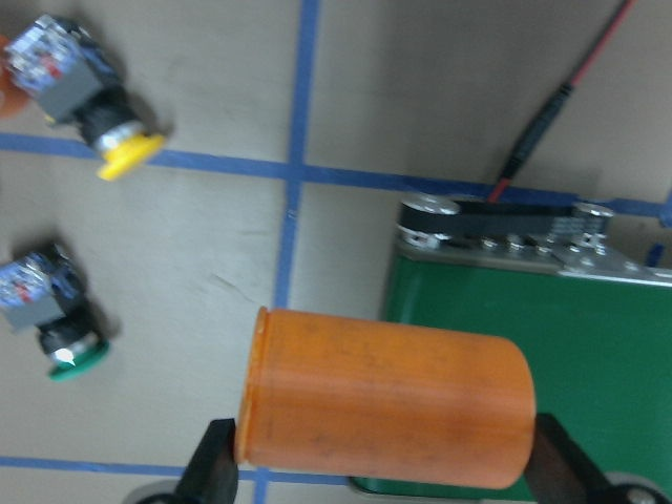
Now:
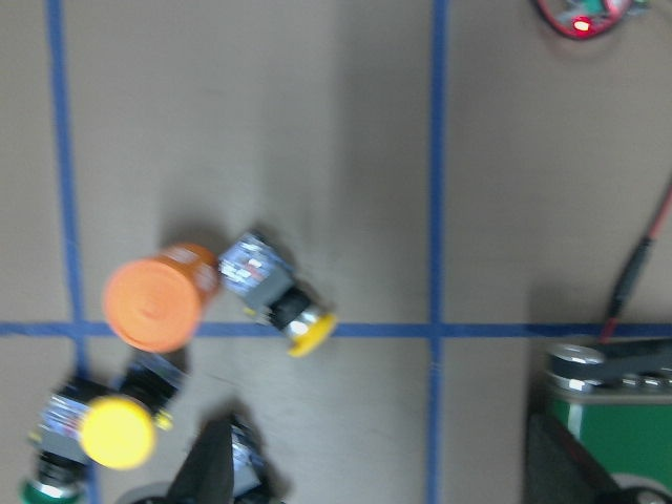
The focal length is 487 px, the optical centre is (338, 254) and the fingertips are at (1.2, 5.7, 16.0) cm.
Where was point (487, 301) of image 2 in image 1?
[360, 143]
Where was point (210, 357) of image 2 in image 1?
[19, 175]
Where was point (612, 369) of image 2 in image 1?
[466, 223]
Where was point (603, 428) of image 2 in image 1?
[440, 291]
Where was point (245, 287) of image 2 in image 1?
[40, 86]
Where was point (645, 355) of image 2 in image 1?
[515, 215]
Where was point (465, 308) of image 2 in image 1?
[333, 149]
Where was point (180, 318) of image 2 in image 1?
out of view
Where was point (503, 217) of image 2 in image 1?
[390, 36]
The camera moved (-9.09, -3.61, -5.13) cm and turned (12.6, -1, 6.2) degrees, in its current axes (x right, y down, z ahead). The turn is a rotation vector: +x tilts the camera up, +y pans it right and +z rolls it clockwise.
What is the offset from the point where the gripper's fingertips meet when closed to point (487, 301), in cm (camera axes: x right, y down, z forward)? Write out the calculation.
Same point in image 1: (360, 143)
Lens distortion: small
Without the rotation = (360, 143) rotated by (-12.6, 1, -6.2) degrees = (362, 250)
Shift in x = 362 - 487 = -125 px
Pixels from centre = 362 - 338 = 24 px
Depth = (focal length * move right - pixels from centre * move ahead) / shift = (487 * (-9.09) - 24 * (-5.13)) / (-125) = (-4426.83 - (-123.12)) / (-125) = -4303.71 / (-125) = 34.4 cm
Right of the camera = (x - centre x) * depth / focal length = (487 - 338) * 34.4 / 487 = 10.5 cm
Down from the camera = (y - centre y) * depth / focal length = (301 - 254) * 34.4 / 487 = 3.3 cm
Offset = (right, down, depth) - fingertips = (10.5, 3.3, 34.4) - (1.2, 5.7, 16.0) = (9.3, -2.4, 18.4) cm
Would the fingertips close on that exact spot? no
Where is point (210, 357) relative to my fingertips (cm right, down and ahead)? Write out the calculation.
Same point in image 1: (19, 175)
Lens distortion: small
Without the rotation = (19, 175) rotated by (-12.6, 1, -6.2) degrees = (31, 317)
Shift in x = 31 - 210 = -179 px
Pixels from centre = 31 - 338 = -307 px
Depth = (focal length * move right - pixels from centre * move ahead) / shift = (487 * (-9.09) - (-307) * (-5.13)) / (-179) = (-4426.83 - 1574.91) / (-179) = -6001.74 / (-179) = 33.5 cm
Right of the camera = (x - centre x) * depth / focal length = (210 - 338) * 33.5 / 487 = -8.8 cm
Down from the camera = (y - centre y) * depth / focal length = (357 - 254) * 33.5 / 487 = 7.1 cm
Offset = (right, down, depth) - fingertips = (-8.8, 7.1, 33.5) - (1.2, 5.7, 16.0) = (-10.0, 1.4, 17.5) cm
Would the fingertips close on that exact spot? no
